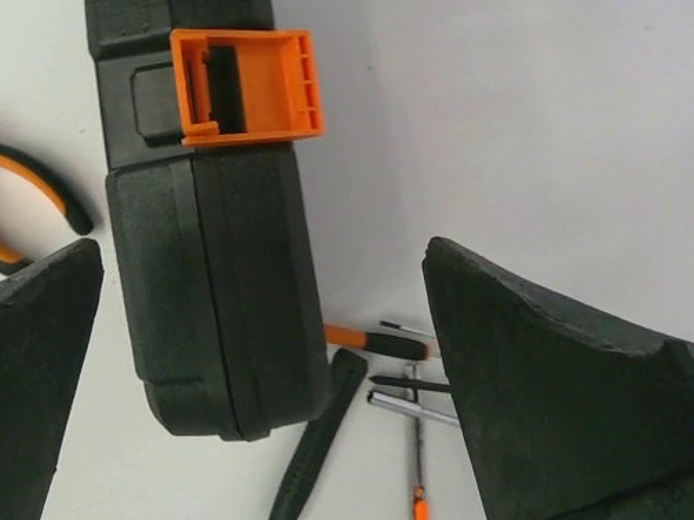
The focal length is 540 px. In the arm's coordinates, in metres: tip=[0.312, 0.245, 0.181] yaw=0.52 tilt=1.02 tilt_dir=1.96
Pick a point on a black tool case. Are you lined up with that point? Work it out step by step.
Black tool case: pixel (207, 220)
Going straight down, the gripper lands at: (243, 250)
Error right in the picture ≈ -0.012 m
Error up in the picture ≈ 0.009 m
Picture right, in the arm's axes = (cos(yaw), sin(yaw)) = (cos(0.52), sin(0.52)) = (0.868, 0.497)
Picture up, in the arm's axes = (-sin(yaw), cos(yaw)) = (-0.497, 0.868)
Move = error right * picture right + error up * picture up = -0.012 * (0.868, 0.497) + 0.009 * (-0.497, 0.868) = (-0.015, 0.002) m
Goal = tip + move = (0.312, 0.245) + (-0.015, 0.002) = (0.297, 0.247) m
Distance to move = sqrt((-0.015)^2 + 0.002^2) = 0.015 m
Lined up (within 0.02 m)? 0.015 < 0.02, so yes
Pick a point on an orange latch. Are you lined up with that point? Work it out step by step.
Orange latch: pixel (247, 87)
Going straight down, the gripper lands at: (243, 250)
Error right in the picture ≈ 0.000 m
Error up in the picture ≈ 0.054 m
Picture right, in the arm's axes = (cos(yaw), sin(yaw)) = (cos(0.52), sin(0.52)) = (0.868, 0.497)
Picture up, in the arm's axes = (-sin(yaw), cos(yaw)) = (-0.497, 0.868)
Move = error right * picture right + error up * picture up = 0.000 * (0.868, 0.497) + 0.054 * (-0.497, 0.868) = (-0.027, 0.047) m
Goal = tip + move = (0.312, 0.245) + (-0.027, 0.047) = (0.285, 0.292) m
Distance to move = sqrt((-0.027)^2 + 0.047^2) = 0.054 m
Lined up (within 0.02 m)? 0.054 >= 0.02, so no
